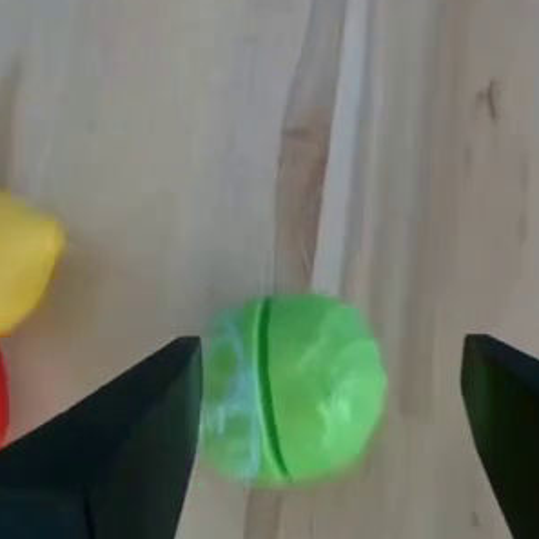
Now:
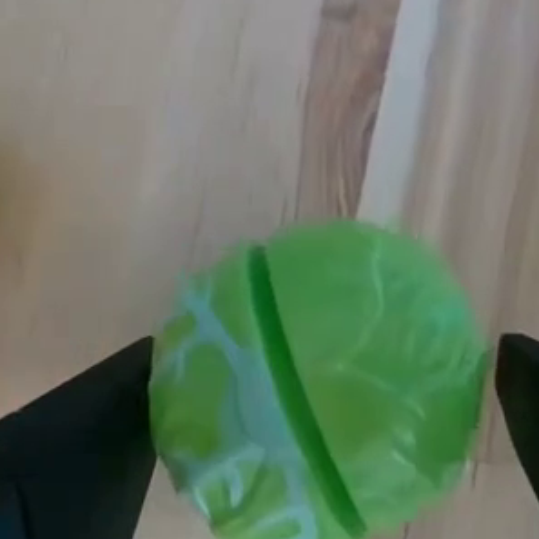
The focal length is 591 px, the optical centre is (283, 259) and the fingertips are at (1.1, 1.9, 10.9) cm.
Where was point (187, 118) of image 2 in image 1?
[202, 206]
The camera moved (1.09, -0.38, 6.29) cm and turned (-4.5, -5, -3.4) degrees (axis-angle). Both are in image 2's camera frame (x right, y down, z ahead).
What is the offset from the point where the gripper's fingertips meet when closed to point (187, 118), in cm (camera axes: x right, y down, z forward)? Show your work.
Same point in image 1: (202, 206)
Lens distortion: small
Without the rotation = (202, 206) rotated by (4.5, 5, 3.4) degrees = (258, 156)
Disparity in x = 258 - 187 = 71 px
Pixels from centre = 258 - 283 = -25 px
Depth = (focal length × move right - pixels from centre × move ahead) / disparity = (591 × 1.09 - (-25) × 6.29) / 71 = (644.19 - (-157.25)) / 71 = 801.44 / 71 = 11.3 cm
Right of the camera = (x - centre x) × depth / focal length = (187 - 283) × 11.3 / 591 = -1.8 cm
Down from the camera = (y - centre y) × depth / focal length = (118 - 259) × 11.3 / 591 = -2.7 cm
From the fingertips = (right, down, depth) - fingertips = (-1.8, -2.7, 11.3) - (1.1, 1.9, 10.9) = (-2.9, -4.6, 0.4) cm
Between the fingers? no
